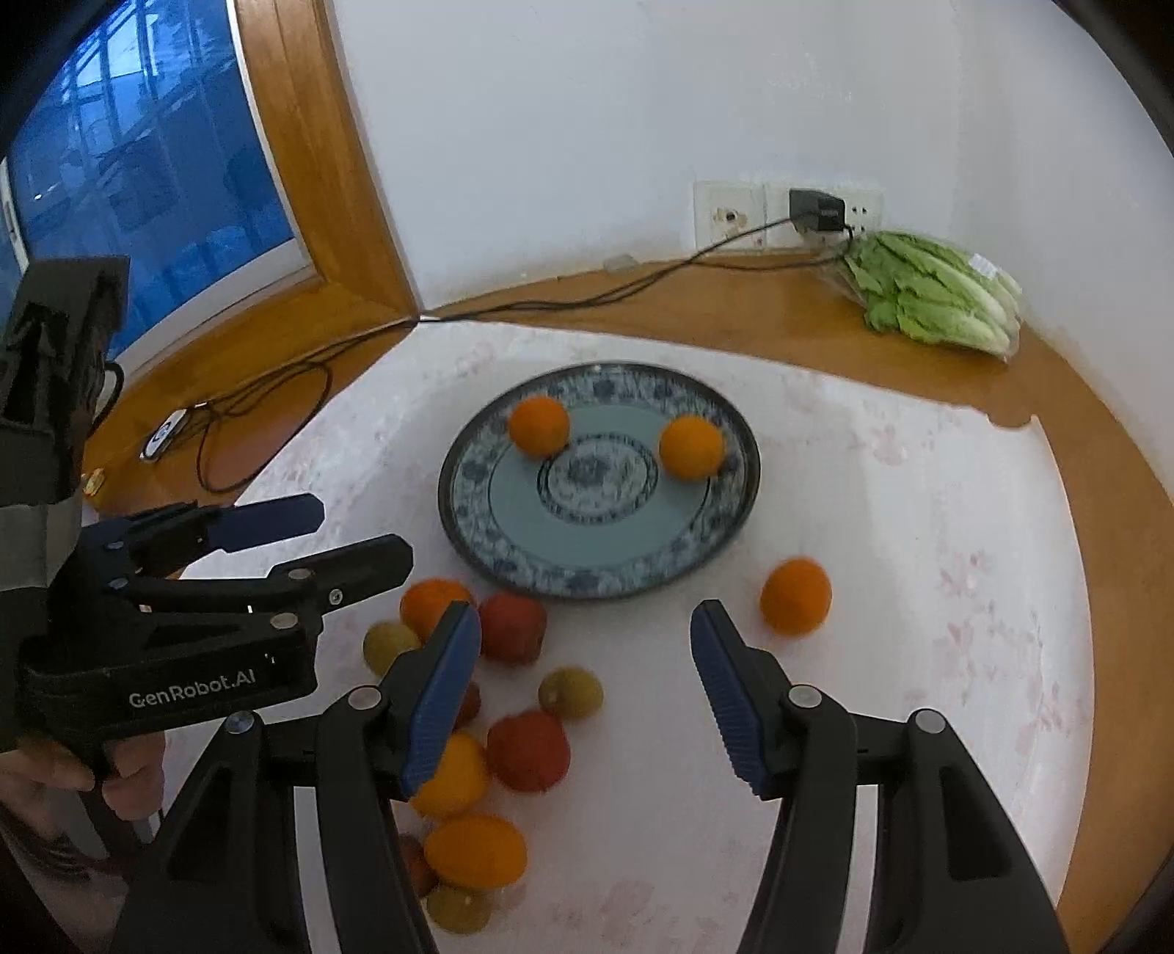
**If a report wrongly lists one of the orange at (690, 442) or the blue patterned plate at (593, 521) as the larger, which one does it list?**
the orange

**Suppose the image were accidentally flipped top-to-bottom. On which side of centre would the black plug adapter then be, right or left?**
right

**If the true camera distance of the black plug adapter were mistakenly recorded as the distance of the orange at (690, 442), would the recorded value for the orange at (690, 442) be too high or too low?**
too high

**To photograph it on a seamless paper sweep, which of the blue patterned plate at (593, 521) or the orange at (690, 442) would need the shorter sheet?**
the orange

